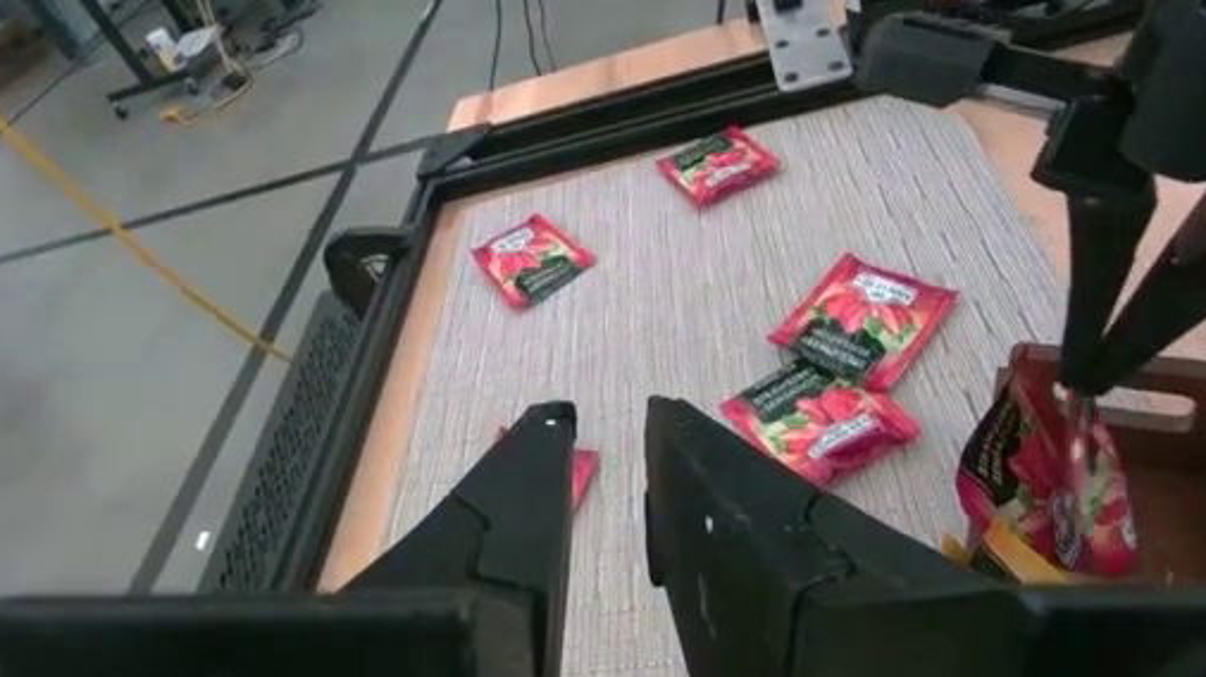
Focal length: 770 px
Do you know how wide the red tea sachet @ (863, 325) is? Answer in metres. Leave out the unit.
0.062
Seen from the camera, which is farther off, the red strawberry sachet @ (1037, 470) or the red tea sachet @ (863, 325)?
red tea sachet
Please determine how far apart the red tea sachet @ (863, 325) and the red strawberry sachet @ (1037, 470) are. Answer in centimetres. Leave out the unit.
13.4
